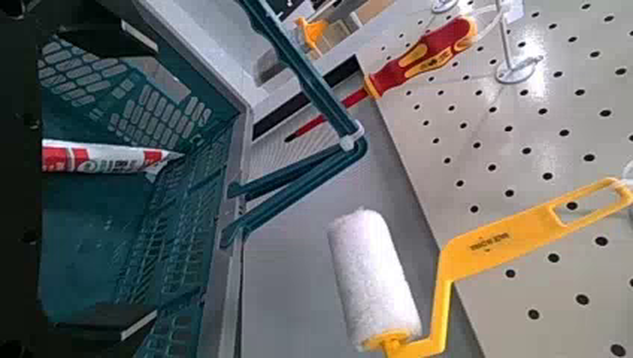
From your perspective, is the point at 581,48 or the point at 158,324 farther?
the point at 581,48

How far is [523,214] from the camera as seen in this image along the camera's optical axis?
0.173 metres

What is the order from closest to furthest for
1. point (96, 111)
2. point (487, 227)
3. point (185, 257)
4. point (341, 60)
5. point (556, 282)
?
point (487, 227) → point (556, 282) → point (185, 257) → point (96, 111) → point (341, 60)

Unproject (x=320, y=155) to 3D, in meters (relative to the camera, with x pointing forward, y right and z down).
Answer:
(0.221, 0.002, -0.017)

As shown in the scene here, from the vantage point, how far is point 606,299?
19.3cm

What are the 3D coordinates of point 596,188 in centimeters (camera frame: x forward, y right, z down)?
(15.7, 13.7, 0.4)

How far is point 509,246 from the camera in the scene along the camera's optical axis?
17.1 cm

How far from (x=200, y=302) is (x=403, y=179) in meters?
0.236

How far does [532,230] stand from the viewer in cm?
16.8

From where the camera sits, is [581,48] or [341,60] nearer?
[581,48]

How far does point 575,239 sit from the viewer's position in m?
0.216

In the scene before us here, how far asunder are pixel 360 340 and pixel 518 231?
10.3 centimetres

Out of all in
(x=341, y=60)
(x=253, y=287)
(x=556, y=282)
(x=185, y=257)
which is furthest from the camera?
(x=341, y=60)

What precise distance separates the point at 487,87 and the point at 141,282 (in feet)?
1.214

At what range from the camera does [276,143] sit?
21.39 inches

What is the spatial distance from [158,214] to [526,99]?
1.205ft

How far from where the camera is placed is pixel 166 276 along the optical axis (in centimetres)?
25.4

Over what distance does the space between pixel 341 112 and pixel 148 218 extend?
251 millimetres

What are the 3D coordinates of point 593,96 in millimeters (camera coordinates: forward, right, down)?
(256, 220, -68)

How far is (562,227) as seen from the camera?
0.524 ft

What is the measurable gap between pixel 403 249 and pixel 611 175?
166 millimetres

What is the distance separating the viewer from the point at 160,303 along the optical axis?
0.234 meters
